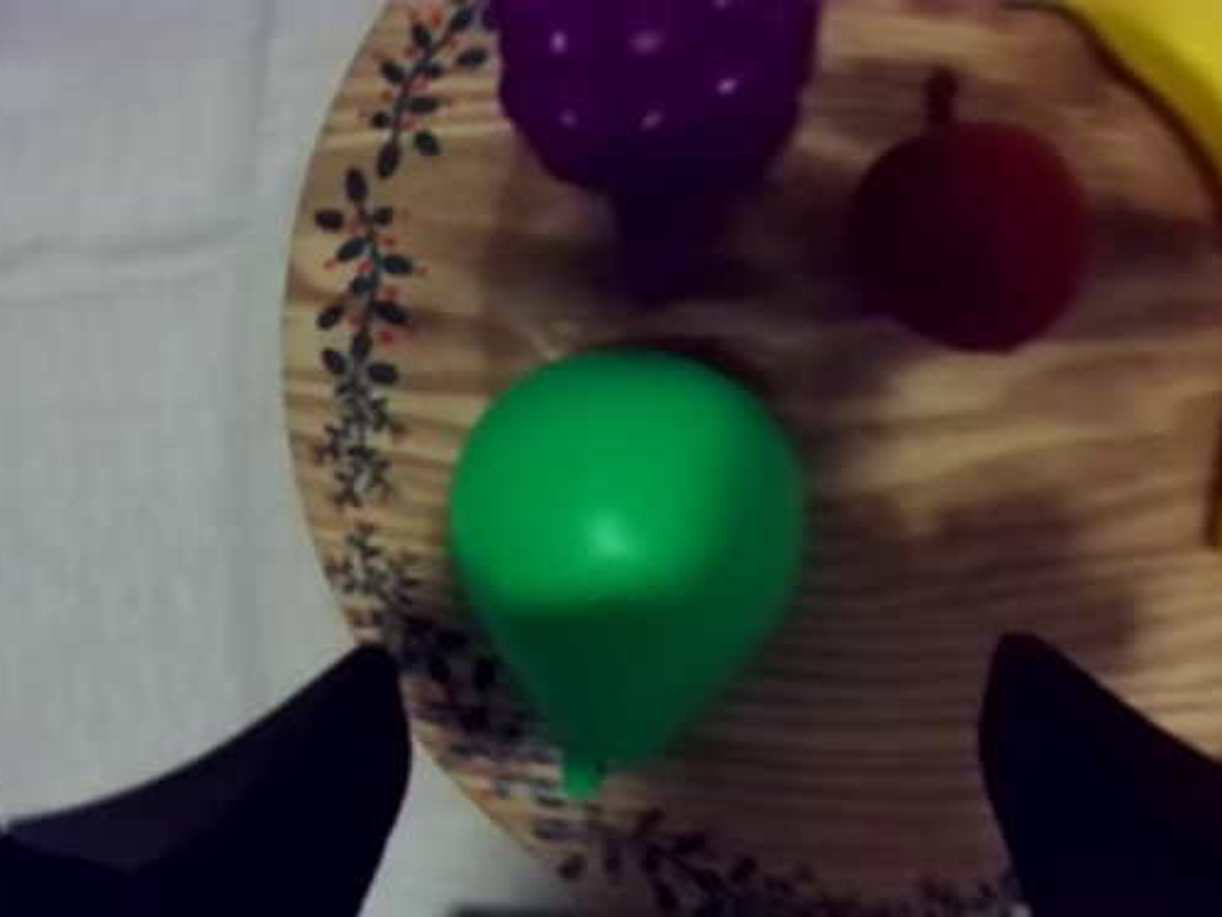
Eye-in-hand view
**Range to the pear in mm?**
145 millimetres.

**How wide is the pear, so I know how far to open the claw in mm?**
61 millimetres.

